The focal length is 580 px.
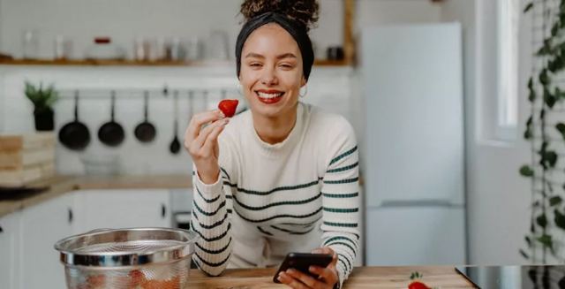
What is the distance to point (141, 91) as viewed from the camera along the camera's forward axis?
359 centimetres

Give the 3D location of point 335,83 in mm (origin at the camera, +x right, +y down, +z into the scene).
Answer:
(326, -379, 3627)

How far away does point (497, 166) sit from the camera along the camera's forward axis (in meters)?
2.65

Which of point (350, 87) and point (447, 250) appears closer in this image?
point (447, 250)

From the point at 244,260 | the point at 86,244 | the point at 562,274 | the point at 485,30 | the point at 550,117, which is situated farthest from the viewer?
the point at 485,30

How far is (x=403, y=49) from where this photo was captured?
9.84 feet

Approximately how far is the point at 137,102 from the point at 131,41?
0.37 m

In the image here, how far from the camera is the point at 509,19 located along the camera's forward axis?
268 cm

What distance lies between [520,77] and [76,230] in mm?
2226

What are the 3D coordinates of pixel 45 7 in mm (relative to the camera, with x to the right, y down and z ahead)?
(-1421, -821, 3500)

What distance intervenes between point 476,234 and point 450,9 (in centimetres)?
129

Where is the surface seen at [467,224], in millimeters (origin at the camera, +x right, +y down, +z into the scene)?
(972, 422, 3068)

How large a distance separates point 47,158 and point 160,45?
3.09 feet

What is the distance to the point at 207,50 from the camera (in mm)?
3541

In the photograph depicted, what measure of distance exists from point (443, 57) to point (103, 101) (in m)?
2.02

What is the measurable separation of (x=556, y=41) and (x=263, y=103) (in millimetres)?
1354

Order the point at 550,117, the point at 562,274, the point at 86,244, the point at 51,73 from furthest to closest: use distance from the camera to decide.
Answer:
the point at 51,73, the point at 550,117, the point at 562,274, the point at 86,244

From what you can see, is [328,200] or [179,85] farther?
[179,85]

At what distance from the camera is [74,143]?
3.55m

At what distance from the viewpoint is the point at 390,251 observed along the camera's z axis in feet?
9.96

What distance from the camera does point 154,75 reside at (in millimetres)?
3586

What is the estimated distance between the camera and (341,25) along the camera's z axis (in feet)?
11.8

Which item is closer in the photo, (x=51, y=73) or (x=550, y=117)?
(x=550, y=117)
